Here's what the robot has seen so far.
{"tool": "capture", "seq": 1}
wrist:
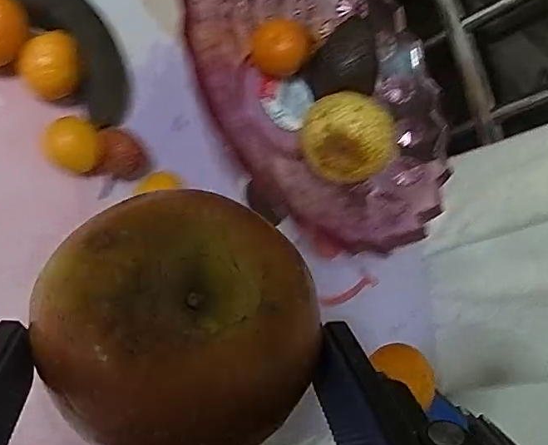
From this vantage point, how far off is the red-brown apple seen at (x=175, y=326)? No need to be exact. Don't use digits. ninety-one millimetres
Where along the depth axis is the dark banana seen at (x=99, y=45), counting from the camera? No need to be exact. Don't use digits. two hundred ninety-two millimetres
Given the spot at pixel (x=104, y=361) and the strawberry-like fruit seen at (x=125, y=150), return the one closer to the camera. the spot at pixel (x=104, y=361)
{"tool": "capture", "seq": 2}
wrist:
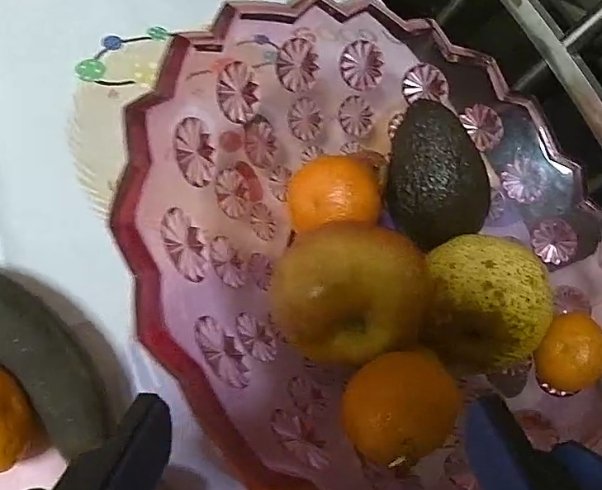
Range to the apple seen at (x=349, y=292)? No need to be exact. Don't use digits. one hundred eighty-three millimetres
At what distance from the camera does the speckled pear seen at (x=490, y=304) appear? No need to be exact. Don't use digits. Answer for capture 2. two hundred nine millimetres
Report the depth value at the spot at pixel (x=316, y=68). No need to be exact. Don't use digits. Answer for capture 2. two hundred sixty millimetres
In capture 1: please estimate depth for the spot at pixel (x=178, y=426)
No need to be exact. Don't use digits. ninety-one millimetres
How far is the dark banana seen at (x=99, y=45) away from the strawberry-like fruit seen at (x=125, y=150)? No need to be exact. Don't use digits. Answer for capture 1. seventy-two millimetres
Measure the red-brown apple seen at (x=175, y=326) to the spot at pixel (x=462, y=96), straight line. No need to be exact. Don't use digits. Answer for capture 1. five hundred sixty-six millimetres
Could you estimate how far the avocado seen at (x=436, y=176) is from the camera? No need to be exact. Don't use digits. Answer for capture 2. two hundred forty-three millimetres
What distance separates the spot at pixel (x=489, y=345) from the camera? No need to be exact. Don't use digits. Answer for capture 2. two hundred fifteen millimetres
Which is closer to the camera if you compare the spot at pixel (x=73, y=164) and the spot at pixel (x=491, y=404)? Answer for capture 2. the spot at pixel (x=491, y=404)
